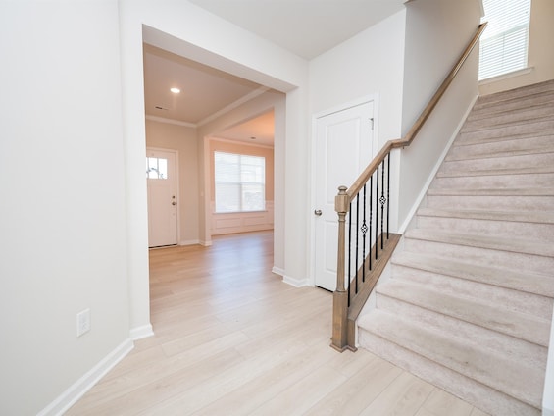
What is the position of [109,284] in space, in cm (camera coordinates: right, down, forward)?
(-109, 49, 162)

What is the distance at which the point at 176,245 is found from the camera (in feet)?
18.2

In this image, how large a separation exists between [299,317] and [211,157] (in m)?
5.15

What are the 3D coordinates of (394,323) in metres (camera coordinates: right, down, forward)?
(0.83, 0.82, 1.81)

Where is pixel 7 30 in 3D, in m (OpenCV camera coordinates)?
(-1.14, -0.74, 1.04)

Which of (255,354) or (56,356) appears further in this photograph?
(255,354)

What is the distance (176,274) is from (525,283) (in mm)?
3519

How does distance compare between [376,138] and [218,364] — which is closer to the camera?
[218,364]

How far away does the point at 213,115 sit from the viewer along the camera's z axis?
16.3 feet

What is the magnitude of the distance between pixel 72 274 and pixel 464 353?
2.24 metres

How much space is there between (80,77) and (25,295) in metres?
1.17

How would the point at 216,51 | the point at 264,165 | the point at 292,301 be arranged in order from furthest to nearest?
the point at 264,165
the point at 292,301
the point at 216,51

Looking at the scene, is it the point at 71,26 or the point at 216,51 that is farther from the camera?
the point at 216,51

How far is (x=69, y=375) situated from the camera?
132 centimetres

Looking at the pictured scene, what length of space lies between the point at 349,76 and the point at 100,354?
314 centimetres

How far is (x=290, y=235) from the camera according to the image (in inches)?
126

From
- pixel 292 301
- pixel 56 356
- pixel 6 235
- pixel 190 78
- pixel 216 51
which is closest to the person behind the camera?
pixel 6 235

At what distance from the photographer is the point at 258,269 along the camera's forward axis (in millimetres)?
3765

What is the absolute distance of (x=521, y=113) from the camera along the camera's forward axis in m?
2.89

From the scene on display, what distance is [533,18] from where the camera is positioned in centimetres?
409

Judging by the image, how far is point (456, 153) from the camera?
2.91m

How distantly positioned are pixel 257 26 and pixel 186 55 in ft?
2.37

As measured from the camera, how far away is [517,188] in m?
2.19
